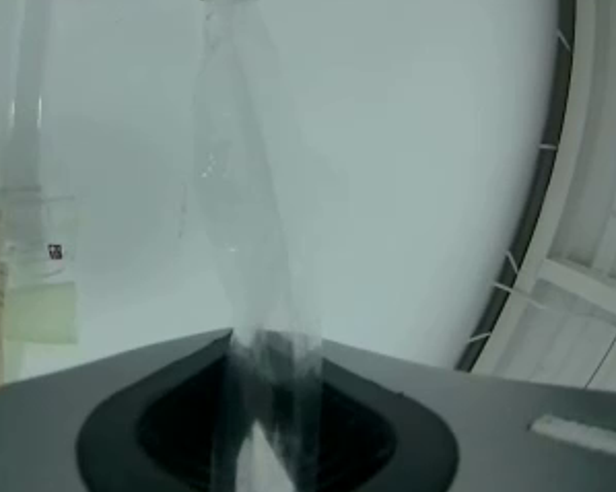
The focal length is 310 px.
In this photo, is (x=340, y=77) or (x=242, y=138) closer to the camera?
(x=242, y=138)

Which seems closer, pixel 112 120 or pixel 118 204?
pixel 112 120

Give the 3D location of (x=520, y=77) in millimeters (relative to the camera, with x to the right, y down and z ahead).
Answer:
(817, -579, 958)

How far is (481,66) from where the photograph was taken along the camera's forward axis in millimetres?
770

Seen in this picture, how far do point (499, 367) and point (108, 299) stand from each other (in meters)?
1.92

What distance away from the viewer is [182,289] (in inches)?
19.88

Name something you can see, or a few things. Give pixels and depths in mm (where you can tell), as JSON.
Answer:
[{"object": "clear plastic bag", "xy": [242, 173]}, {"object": "label", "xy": [19, 274], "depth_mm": 264}]

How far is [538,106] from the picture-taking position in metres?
1.16

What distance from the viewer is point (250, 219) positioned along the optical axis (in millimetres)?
516

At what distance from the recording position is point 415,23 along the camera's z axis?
55.9 centimetres

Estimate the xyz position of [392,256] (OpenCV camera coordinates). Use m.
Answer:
(0.223, 0.030, 0.832)

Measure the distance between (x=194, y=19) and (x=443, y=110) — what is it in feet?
2.12

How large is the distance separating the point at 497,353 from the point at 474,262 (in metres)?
0.69

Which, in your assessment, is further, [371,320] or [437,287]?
[437,287]

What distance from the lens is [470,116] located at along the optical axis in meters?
0.82

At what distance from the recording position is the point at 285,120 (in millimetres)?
471

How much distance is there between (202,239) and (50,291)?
24.4cm

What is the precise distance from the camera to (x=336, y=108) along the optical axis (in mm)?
529
